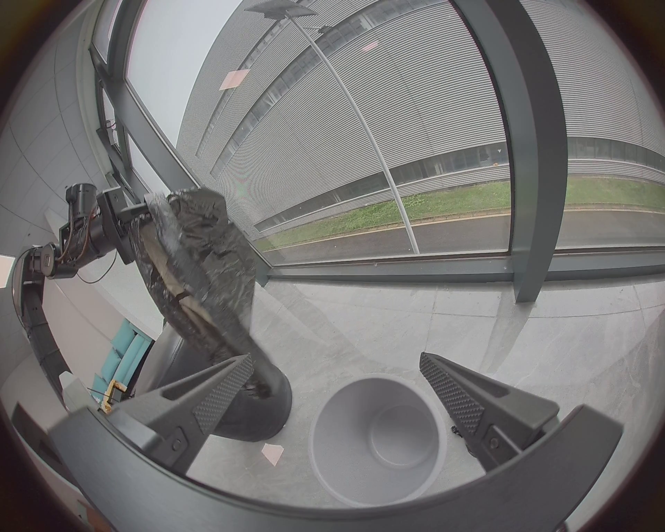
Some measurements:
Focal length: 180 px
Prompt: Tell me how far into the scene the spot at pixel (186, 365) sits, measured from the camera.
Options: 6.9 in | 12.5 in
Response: 12.5 in

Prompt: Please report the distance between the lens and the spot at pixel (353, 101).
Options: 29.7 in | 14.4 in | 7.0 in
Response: 14.4 in

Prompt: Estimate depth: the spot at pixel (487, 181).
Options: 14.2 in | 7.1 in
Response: 14.2 in

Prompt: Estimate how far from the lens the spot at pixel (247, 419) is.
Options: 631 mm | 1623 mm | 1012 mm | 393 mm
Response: 393 mm

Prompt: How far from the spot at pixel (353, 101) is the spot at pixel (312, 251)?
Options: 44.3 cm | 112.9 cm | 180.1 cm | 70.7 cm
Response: 70.7 cm

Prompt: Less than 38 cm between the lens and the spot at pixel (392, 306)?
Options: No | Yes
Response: No

